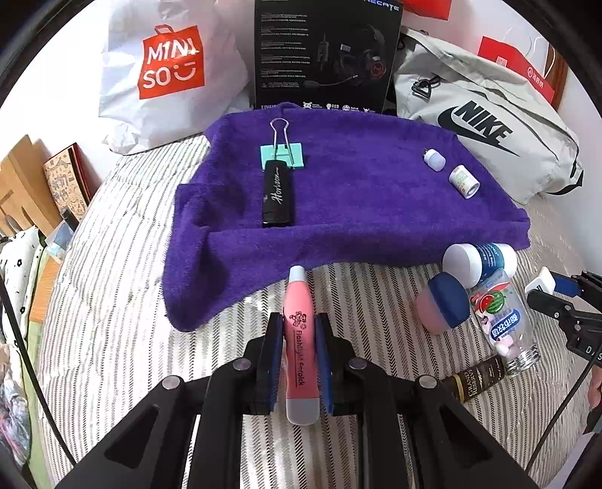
What's the range from the camera to the small dark bottle seen at [478, 378]? [inches] Return JSON. Answer: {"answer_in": 4.3}
Say which is more distant from the camera: the mint binder clip seen at [282, 154] or the striped bed seen at [124, 263]. Return JSON. Answer: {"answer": "mint binder clip"}
For this image, determine the depth of the blue-lidded pink jar seen at [444, 305]. [inches] Return JSON. Answer: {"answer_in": 4.6}
So how far away from us is the purple towel seen at [358, 211] in this picture? [inches] Return JSON. Answer: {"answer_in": 7.6}
The small white cap seen at [435, 159] and the pink flashlight pen seen at [300, 350]: which is further from the camera? Return JSON. Answer: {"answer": "small white cap"}
I want to know how far the striped bed seen at [124, 263] is from the small dark bottle seen at [478, 378]. [inches] Return JSON. Answer: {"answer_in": 11.5}
Give me the range from the camera to the small white bottle seen at [464, 181]. [inches] Return JSON. Answer: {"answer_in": 8.1}
How far does pixel [251, 127] lie from the point of view of this shot? [inches] Return JSON. Answer: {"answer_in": 9.4}
